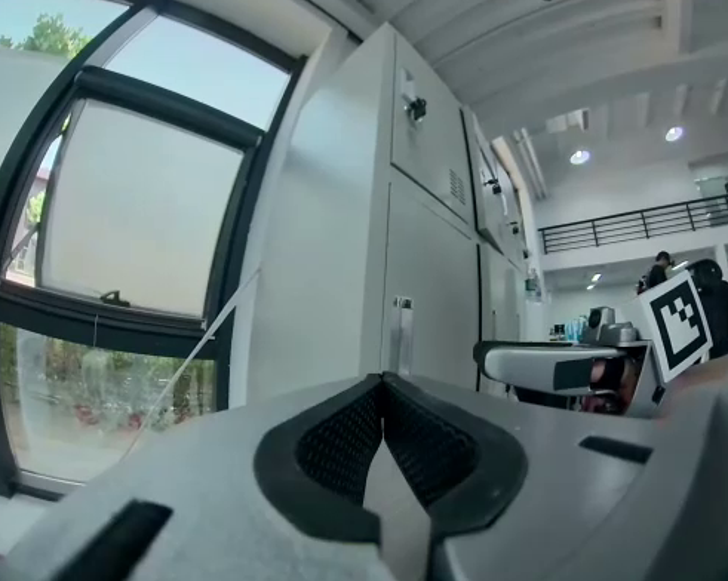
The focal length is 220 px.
(1) The surface at 199,108 is how far from the camera? (in cm)
Solution: 59.7 centimetres, roughly.
(2) the surface at 310,105 further than 29 centimetres from cam
True or false?
Solution: True
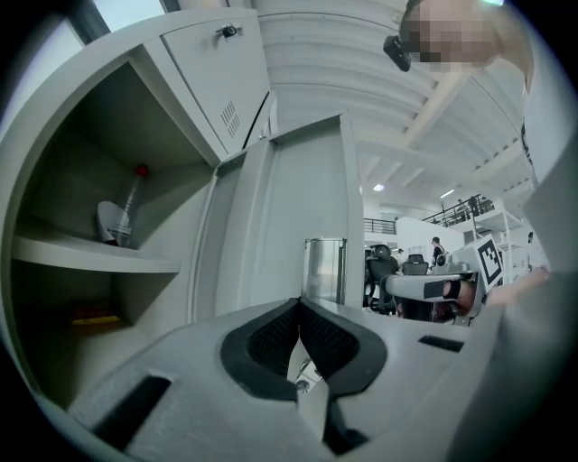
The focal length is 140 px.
(3) The surface at 265,326 is how far from the camera? (in cm)
Solution: 6.1 centimetres, roughly.
(4) the surface at 221,209 further than 46 centimetres from cam
True or false?
Solution: False
